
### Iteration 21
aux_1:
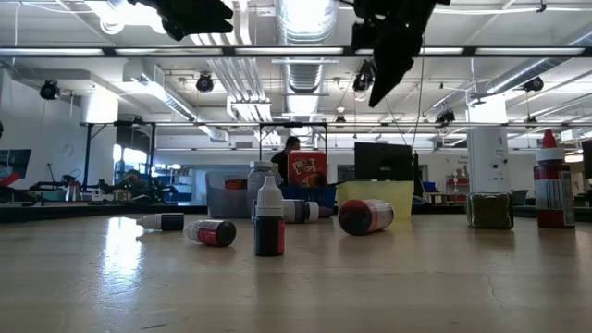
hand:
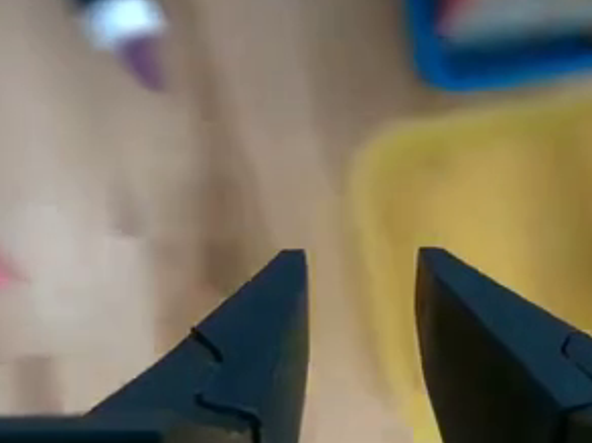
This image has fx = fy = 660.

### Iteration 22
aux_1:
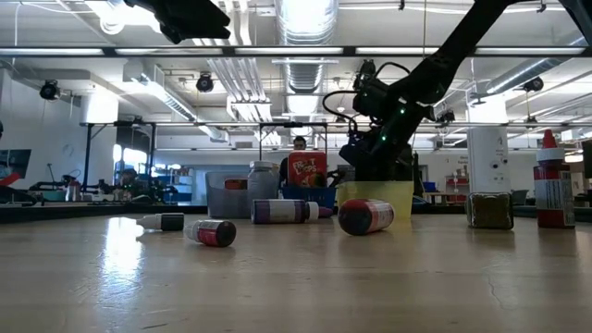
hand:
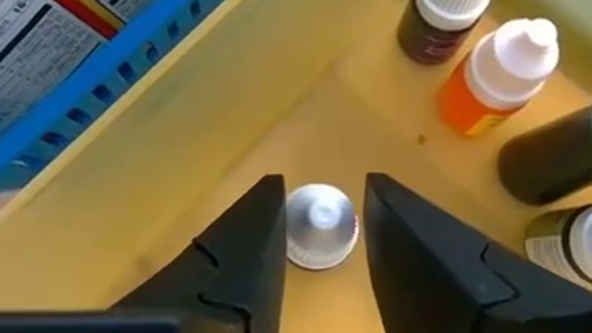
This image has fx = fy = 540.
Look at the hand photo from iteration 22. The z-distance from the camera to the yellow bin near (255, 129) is 14.4 centimetres.
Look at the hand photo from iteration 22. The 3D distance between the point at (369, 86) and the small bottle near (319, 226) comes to 6.1 centimetres.
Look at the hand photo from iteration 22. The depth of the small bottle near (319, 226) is 10.9 centimetres.
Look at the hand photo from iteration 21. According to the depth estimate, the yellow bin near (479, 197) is 31.3 centimetres from the camera.
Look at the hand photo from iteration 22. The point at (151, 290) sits 6.3 centimetres from the camera.
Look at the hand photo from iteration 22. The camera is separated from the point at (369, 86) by 15.6 centimetres.
